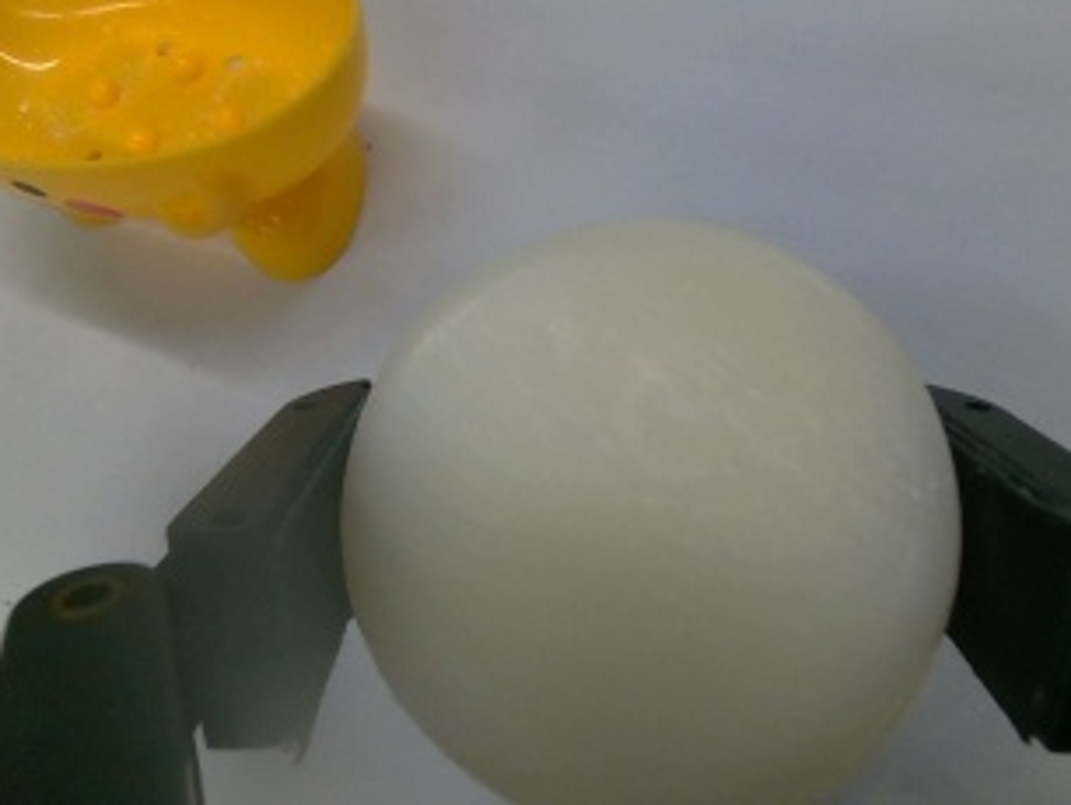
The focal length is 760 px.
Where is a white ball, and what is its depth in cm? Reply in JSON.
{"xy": [652, 516], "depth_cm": 6.4}
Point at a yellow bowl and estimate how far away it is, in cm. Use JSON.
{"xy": [138, 92], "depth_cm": 17.9}
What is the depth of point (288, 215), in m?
0.171
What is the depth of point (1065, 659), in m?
0.065
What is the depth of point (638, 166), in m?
0.178
